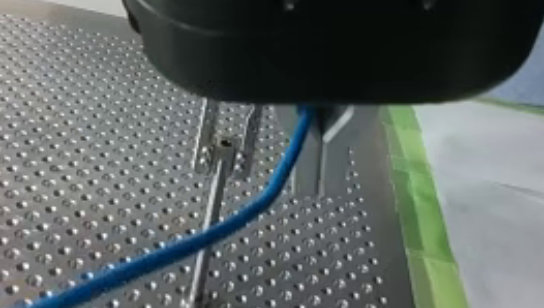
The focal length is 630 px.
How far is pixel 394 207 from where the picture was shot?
1.798 feet

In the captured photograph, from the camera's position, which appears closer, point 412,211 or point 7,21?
point 412,211

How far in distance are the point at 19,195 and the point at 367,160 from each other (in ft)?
1.034

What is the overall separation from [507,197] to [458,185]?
0.178ft

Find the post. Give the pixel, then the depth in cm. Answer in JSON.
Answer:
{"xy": [201, 275], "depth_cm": 38.7}

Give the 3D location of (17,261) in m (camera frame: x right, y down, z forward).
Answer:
(-0.162, 0.069, 0.402)

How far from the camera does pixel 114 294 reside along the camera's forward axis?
15.60 inches

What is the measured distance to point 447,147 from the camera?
2.211ft

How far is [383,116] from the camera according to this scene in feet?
2.288

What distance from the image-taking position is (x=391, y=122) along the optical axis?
27.09 inches

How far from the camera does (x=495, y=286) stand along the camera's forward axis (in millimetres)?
492

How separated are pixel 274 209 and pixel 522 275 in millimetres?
209

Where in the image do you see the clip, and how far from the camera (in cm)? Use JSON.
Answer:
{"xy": [226, 154], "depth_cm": 33.9}

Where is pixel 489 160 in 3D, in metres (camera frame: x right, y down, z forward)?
(0.233, 0.007, 0.675)

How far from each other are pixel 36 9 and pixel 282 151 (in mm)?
367

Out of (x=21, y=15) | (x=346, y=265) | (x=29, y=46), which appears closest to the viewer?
(x=346, y=265)

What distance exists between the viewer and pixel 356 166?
59.4 cm

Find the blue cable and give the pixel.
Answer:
[137,271]

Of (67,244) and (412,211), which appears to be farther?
(412,211)

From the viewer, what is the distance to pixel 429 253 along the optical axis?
0.503 m
